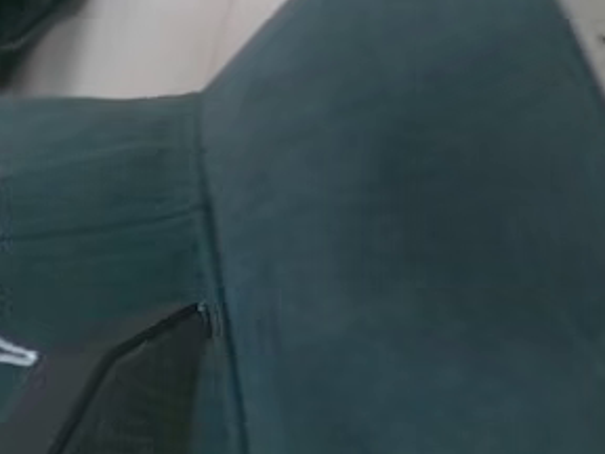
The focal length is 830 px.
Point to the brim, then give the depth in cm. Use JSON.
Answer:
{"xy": [440, 316], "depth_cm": 12.8}

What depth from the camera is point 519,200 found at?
12.4 cm

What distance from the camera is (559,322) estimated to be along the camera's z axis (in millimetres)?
116

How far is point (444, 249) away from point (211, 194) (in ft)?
0.174

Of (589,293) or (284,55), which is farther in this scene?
(284,55)

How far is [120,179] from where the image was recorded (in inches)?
6.89

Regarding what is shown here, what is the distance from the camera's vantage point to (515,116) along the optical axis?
0.421ft

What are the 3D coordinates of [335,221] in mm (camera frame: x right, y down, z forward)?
(6, -1, 143)

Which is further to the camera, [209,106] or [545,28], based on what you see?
[209,106]

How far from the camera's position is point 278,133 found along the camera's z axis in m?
0.164

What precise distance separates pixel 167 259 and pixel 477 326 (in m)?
0.063

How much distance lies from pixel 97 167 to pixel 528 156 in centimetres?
9.3

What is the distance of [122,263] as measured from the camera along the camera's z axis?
0.162 m

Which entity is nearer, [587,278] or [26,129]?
[587,278]

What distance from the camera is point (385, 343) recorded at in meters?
0.130

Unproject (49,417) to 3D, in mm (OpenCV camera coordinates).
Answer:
(-20, 15, 70)

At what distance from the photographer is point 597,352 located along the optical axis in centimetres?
11.2

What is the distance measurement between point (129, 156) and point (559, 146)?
9.4cm
